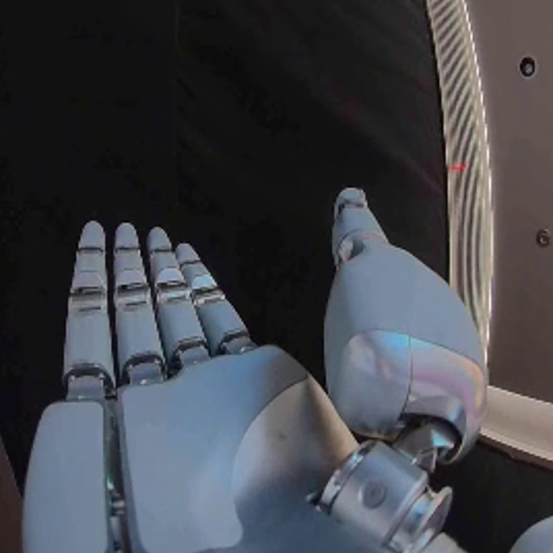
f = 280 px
Input: Quick one: depth of the point at x=219, y=118 (millimeters)? Format: JSON
Output: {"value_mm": 600}
Input: Depth check: which is nearer the camera, the point at x=93, y=79 or the point at x=205, y=31? Format: JSON
Output: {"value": "point at x=93, y=79"}
Input: Estimate how far from the lens the point at x=122, y=116 is. Use millimeters. Format: JSON
Output: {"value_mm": 491}
